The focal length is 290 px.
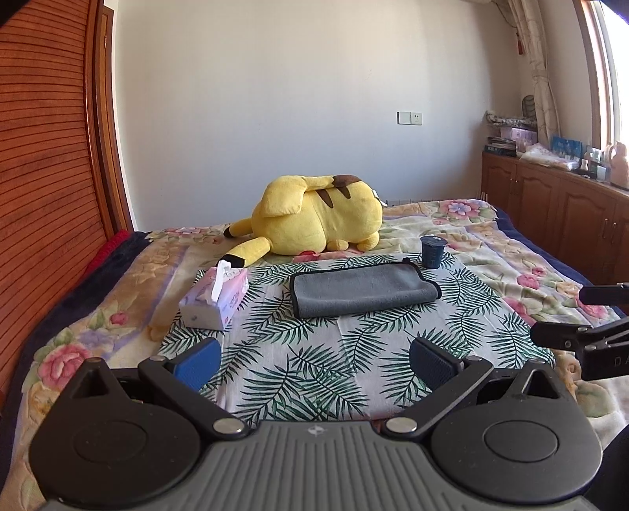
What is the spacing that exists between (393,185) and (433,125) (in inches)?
20.04

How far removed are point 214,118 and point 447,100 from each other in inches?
58.99

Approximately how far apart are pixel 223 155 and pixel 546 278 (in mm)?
1748

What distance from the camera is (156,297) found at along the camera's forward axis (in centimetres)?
62.1

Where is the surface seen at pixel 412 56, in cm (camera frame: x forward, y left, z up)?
(141.9, -60.7, 138.0)

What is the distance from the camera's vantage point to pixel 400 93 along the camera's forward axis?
1.54m

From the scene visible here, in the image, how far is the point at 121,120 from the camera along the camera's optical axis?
142.2cm

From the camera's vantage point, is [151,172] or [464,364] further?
[151,172]

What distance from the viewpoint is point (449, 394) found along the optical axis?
7.1 cm

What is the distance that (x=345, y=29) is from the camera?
1.32m

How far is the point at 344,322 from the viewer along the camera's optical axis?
514mm

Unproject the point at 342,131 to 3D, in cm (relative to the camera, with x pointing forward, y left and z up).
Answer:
(163.9, -14.8, 86.1)

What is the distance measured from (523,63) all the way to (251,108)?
2.00m

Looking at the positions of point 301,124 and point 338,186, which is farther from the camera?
point 301,124

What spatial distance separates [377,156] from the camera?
172.4 centimetres

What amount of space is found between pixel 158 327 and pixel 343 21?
1887 mm

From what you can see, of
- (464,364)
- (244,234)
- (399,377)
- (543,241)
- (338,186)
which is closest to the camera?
(464,364)

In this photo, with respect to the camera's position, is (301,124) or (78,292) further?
(301,124)

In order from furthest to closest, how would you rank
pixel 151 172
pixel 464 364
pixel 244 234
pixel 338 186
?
pixel 151 172
pixel 244 234
pixel 338 186
pixel 464 364

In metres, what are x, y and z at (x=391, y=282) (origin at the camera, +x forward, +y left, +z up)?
(0.615, -0.157, -0.020)

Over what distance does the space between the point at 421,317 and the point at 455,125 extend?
1.73 meters

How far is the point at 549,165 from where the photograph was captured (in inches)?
44.36

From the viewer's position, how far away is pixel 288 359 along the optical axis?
1.436ft
